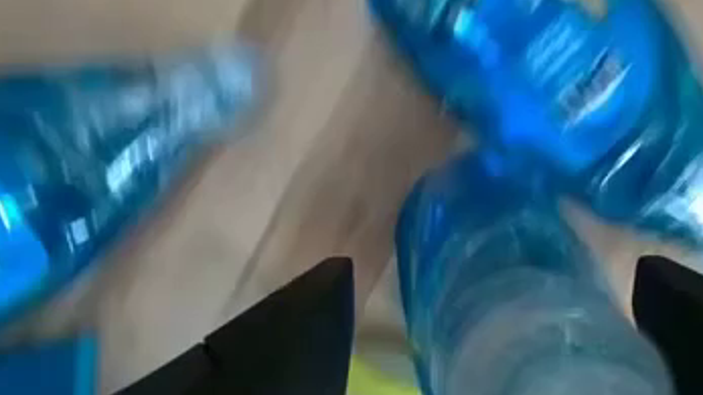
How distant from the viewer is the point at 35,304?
22.3cm

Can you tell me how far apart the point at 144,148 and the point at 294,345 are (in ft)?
0.478

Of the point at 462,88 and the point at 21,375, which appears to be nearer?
the point at 462,88

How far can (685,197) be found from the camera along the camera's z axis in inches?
7.75

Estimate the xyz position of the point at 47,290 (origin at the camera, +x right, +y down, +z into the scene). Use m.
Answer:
(-0.093, 0.028, 0.219)

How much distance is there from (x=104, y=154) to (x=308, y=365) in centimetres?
14.3

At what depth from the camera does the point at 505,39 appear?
19.3cm

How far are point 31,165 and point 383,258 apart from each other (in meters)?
0.113

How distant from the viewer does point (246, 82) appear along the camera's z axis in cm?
21.1

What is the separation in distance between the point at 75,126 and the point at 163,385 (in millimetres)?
152

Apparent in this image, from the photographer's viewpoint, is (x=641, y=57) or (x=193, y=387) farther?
(x=641, y=57)

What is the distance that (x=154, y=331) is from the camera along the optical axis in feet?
0.794

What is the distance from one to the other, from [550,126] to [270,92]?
0.324ft

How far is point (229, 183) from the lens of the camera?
0.784ft

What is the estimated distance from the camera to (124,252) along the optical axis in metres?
0.241

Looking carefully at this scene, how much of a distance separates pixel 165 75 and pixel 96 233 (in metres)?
0.053

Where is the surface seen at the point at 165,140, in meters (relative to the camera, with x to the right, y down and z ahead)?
(-0.056, -0.018, 0.210)

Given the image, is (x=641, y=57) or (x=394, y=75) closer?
(x=641, y=57)

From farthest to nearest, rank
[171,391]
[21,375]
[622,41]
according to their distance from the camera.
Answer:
1. [21,375]
2. [622,41]
3. [171,391]

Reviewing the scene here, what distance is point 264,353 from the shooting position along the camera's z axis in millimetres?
74

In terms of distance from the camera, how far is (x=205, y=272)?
24.1 centimetres

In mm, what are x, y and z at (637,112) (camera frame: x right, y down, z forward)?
(88, -26, 192)

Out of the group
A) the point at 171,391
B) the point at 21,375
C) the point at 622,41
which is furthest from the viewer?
the point at 21,375
